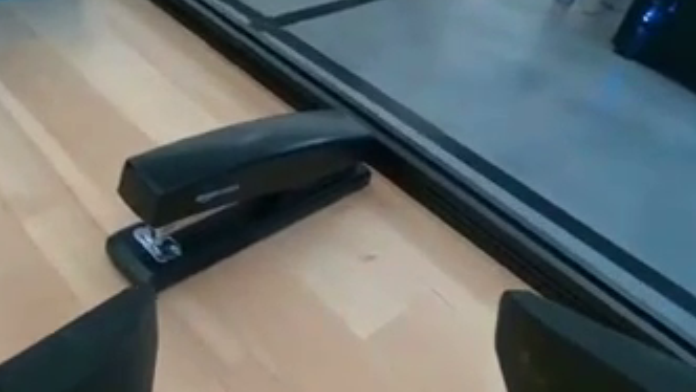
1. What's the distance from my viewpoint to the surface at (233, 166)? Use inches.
~12.3in
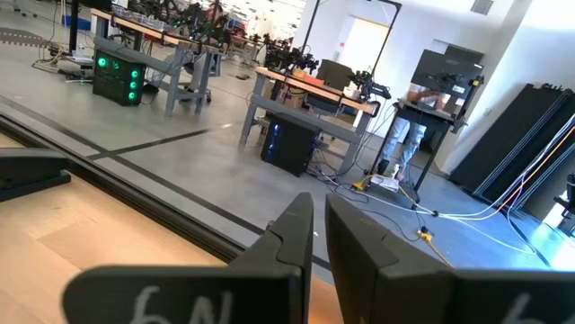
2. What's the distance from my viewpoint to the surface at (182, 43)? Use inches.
~123.9in
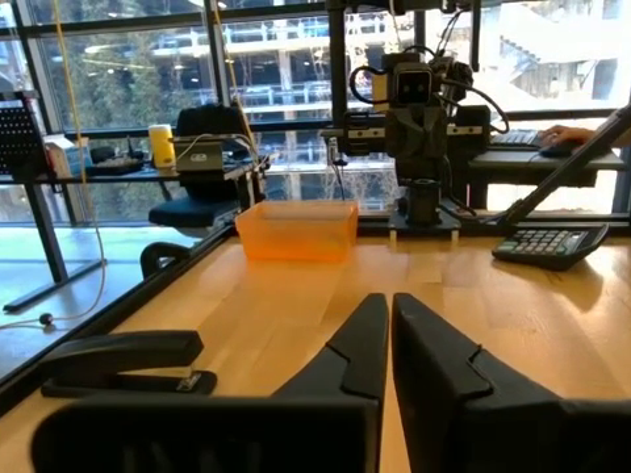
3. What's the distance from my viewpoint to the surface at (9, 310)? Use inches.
~106.9in
